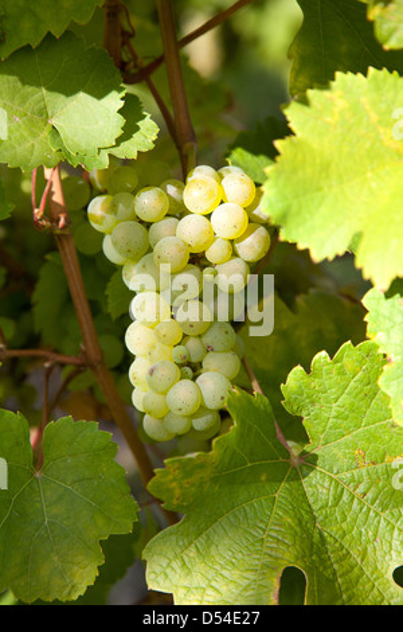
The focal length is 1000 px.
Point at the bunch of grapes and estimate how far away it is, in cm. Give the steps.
Position in the image: (182, 287)
Opposite edges: (176, 179), (187, 432)
Span in pixels = √((187 − 176)² + (432 − 179)²) = 253 px
Physical span ≈ 11.1 cm
Distance from the camera = focal length × physical span / span in pixels = 1000 × 11.1 / 253 = 43.9 cm
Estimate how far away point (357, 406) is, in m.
0.43
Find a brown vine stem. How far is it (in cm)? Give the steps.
Position in the image: (90, 332)
Opposite edges: (45, 171), (168, 521)
Span in pixels = √((168 − 45)² + (521 − 171)²) = 371 px
Physical span ≈ 17.8 cm
Distance from the camera = focal length × physical span / span in pixels = 1000 × 17.8 / 371 = 48.0 cm
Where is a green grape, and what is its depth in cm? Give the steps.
Position in the image: (144, 274)
Opposite edges: (122, 269), (168, 281)
Span in pixels = √((168 − 122)² + (281 − 269)²) = 48 px
Physical span ≈ 2.1 cm
Distance from the camera = focal length × physical span / span in pixels = 1000 × 2.1 / 48 = 43.8 cm
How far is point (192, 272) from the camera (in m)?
0.44
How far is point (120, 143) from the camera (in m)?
0.44
